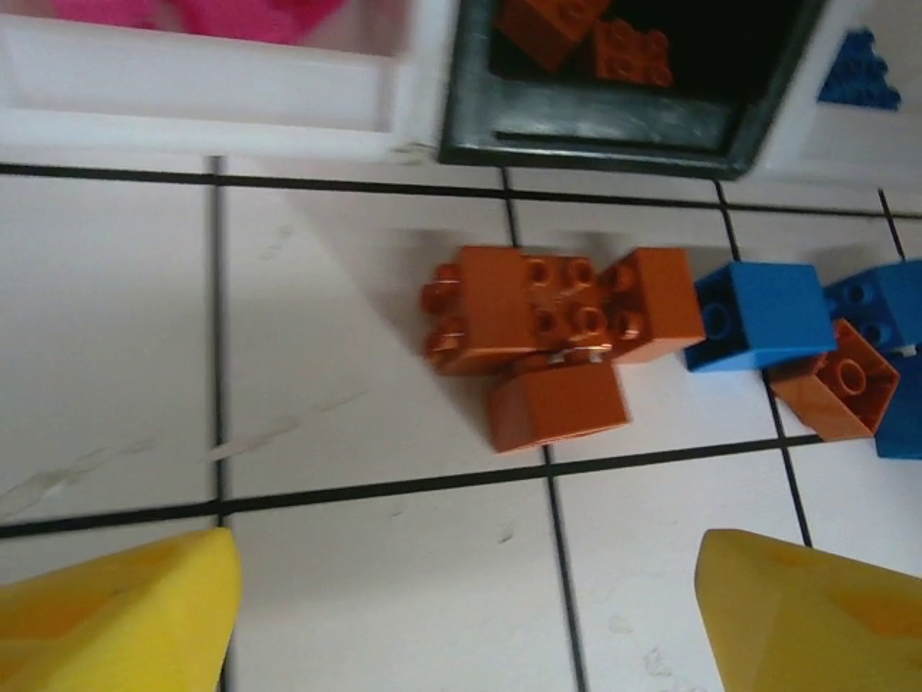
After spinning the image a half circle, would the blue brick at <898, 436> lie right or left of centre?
left

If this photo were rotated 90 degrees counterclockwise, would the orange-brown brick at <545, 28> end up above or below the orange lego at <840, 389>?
below

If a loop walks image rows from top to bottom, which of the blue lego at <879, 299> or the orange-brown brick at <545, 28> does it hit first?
the orange-brown brick

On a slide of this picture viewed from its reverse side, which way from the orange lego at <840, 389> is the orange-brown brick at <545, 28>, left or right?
right

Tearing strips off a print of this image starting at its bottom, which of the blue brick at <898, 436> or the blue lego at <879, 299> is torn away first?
the blue brick

